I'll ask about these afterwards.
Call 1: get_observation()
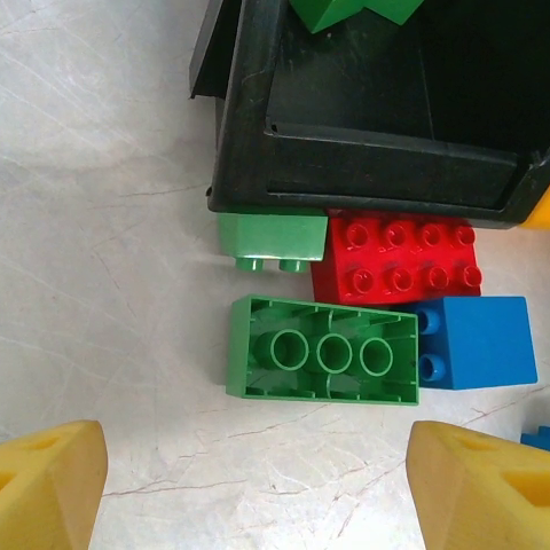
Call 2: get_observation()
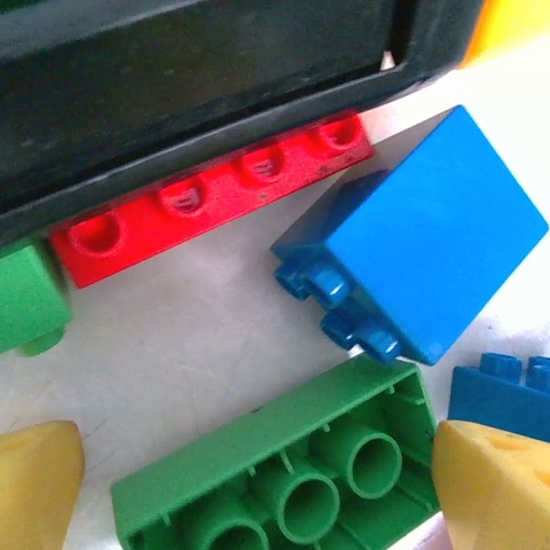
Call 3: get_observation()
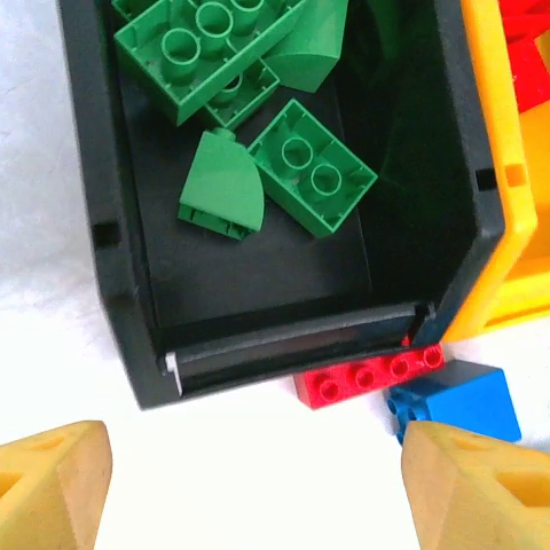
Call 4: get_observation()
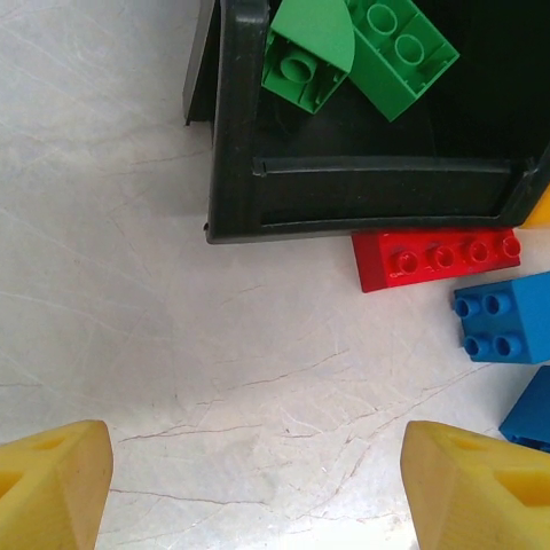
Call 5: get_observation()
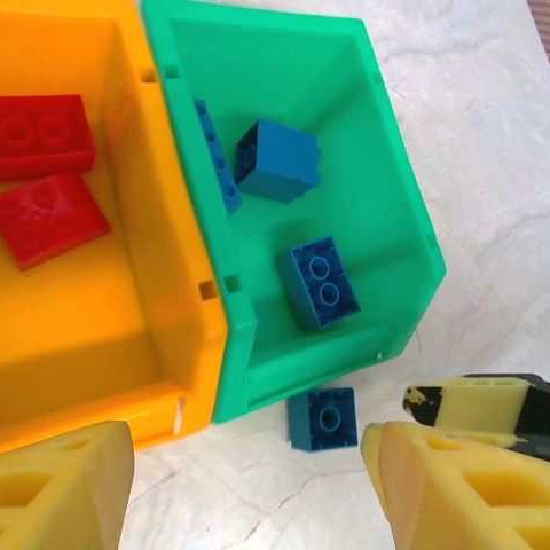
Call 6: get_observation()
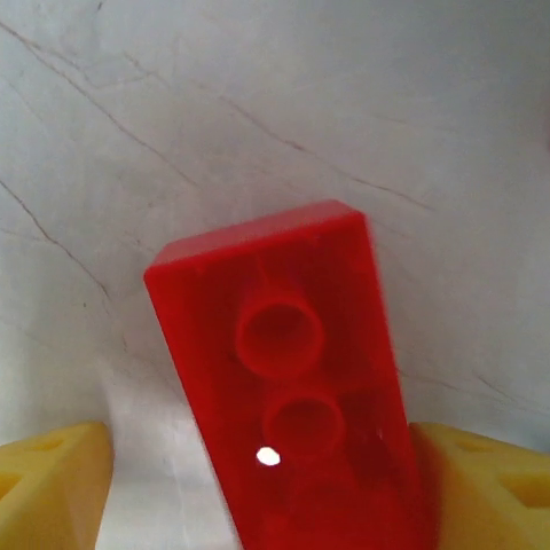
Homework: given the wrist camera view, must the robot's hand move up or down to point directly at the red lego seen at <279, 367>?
up
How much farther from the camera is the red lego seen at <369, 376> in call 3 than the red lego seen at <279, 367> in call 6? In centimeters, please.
11.9
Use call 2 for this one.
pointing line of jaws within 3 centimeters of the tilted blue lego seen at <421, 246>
No
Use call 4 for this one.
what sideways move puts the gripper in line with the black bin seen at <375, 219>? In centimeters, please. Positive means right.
4.0
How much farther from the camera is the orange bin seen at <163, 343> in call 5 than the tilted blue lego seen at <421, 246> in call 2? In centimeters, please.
13.2
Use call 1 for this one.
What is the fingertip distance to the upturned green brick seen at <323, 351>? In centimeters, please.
6.8
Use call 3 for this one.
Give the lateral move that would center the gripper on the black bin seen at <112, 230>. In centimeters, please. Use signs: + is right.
-3.7
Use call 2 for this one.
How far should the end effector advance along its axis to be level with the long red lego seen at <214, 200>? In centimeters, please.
1.1
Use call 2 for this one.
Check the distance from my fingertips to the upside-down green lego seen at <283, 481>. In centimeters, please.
0.9
